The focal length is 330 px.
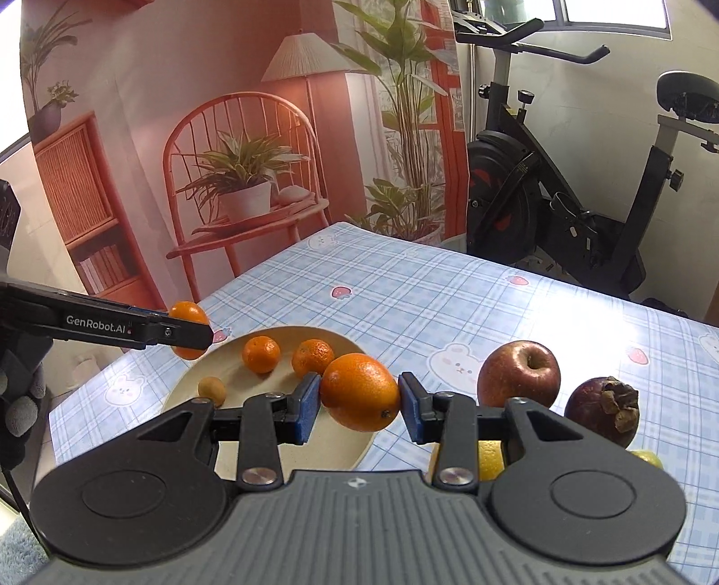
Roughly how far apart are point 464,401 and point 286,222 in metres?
0.861

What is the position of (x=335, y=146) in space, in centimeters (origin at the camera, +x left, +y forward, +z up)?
(5.6, 85.1, 40.7)

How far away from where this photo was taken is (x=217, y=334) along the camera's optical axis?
38.5cm

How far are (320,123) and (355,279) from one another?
1.869 feet

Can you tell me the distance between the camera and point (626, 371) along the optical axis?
23.5 centimetres

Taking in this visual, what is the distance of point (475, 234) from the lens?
121.8 centimetres

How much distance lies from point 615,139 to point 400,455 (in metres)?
1.209

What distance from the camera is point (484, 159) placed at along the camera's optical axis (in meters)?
1.063

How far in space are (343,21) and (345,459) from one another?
0.965m

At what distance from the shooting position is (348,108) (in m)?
0.811

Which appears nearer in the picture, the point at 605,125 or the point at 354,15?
the point at 354,15

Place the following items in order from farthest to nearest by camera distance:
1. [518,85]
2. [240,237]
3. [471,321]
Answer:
[518,85] → [240,237] → [471,321]

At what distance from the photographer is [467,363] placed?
11.44 inches

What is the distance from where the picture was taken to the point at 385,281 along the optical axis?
1.420 feet

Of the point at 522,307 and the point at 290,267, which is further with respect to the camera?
the point at 290,267

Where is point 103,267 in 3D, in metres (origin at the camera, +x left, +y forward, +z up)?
(0.669, 0.704, 0.077)

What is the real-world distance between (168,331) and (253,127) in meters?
0.717

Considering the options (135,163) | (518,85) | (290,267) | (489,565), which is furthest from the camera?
(518,85)

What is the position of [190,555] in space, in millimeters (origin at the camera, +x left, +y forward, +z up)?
(24, 34, -38)

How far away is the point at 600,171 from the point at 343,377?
1265mm

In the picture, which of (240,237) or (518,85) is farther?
(518,85)

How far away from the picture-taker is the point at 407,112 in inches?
34.56

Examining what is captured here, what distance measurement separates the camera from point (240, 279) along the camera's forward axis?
49.9cm
